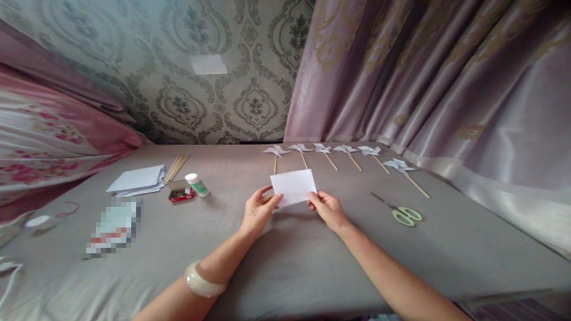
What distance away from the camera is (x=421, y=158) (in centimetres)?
59.0

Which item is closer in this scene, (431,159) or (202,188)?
(202,188)

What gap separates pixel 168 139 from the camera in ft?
2.789

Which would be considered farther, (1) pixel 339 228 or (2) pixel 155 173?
(2) pixel 155 173

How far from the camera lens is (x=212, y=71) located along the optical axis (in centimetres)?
57.4

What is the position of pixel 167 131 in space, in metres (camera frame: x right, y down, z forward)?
(-0.640, -0.243, 0.804)

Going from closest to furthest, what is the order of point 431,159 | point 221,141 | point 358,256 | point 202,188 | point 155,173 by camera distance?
1. point 358,256
2. point 202,188
3. point 155,173
4. point 431,159
5. point 221,141

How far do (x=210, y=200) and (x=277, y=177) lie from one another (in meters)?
0.228

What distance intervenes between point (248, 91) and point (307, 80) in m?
0.272

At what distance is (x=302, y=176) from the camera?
34.9 centimetres

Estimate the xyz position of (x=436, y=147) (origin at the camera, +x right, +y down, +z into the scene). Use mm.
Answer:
(603, -88, 556)

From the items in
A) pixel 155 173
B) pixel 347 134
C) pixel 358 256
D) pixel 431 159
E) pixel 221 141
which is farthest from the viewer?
pixel 221 141

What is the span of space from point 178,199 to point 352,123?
811 mm

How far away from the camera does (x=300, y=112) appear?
0.642 meters

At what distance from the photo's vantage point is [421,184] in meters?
0.504

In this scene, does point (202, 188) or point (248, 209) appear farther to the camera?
point (202, 188)

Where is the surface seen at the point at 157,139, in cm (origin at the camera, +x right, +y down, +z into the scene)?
(-73.2, -18.9, 84.5)

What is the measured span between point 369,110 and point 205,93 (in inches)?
31.15

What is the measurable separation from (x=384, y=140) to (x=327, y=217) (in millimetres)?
767

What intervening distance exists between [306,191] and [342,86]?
0.630m

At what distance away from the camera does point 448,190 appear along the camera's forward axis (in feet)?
1.605

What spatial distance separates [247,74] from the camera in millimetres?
594

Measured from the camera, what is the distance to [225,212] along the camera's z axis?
373 mm
